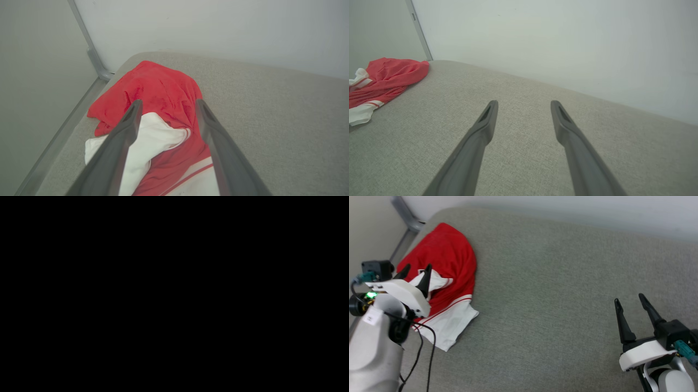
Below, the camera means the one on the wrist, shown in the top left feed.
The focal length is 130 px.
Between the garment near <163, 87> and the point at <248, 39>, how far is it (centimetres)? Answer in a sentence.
Taking depth into account, the point at <248, 39> and the garment near <163, 87> are 43.5 cm apart.
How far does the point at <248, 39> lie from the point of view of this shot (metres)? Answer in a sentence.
The z-distance from the camera to the point at <248, 39> is 0.489 m.
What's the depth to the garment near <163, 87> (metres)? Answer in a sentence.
The camera is separated from the garment near <163, 87> by 0.232 m.
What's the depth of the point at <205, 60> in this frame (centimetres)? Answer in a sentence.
The point at <205, 60> is at a depth of 41.8 cm.
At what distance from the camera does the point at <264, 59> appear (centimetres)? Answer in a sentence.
From the viewpoint of this photo, the point at <264, 59> is 52.8 cm away.
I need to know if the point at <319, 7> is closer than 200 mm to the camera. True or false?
False.
